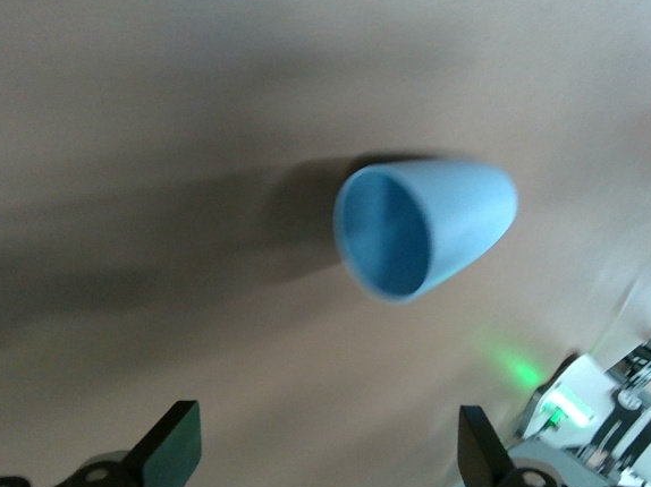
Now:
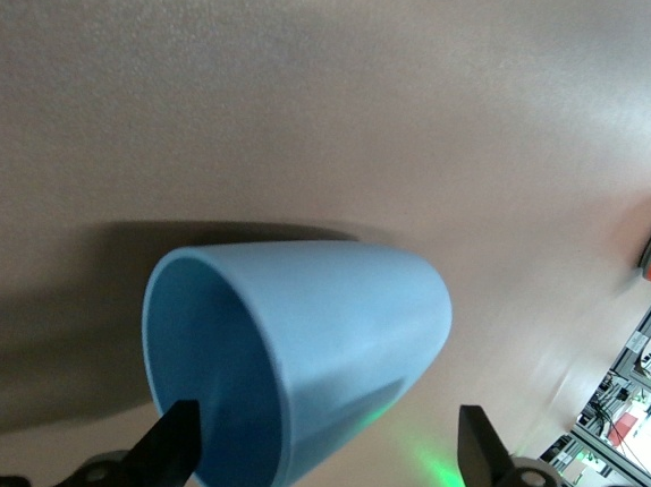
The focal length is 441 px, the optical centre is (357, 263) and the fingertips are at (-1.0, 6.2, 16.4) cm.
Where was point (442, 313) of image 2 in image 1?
[509, 205]
